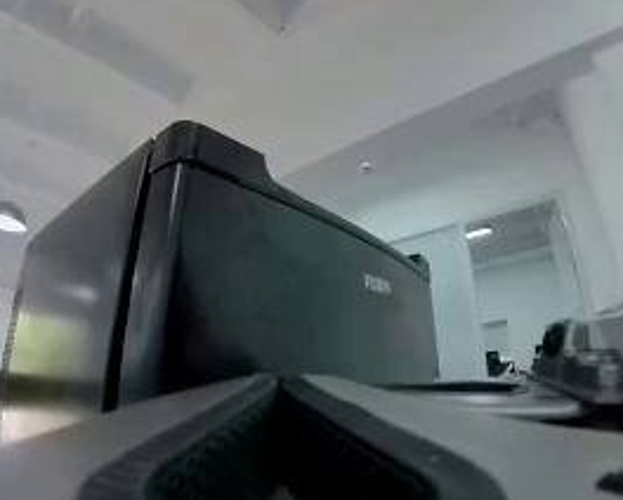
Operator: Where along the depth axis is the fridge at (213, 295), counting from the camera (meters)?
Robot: Its depth is about 0.183 m.
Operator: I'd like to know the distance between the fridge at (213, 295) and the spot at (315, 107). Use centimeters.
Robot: Approximately 211.6 cm.
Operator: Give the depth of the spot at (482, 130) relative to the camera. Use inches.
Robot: About 137.0 in from the camera.
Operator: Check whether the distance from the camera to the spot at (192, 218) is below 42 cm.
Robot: yes
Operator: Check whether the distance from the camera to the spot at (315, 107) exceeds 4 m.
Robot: no
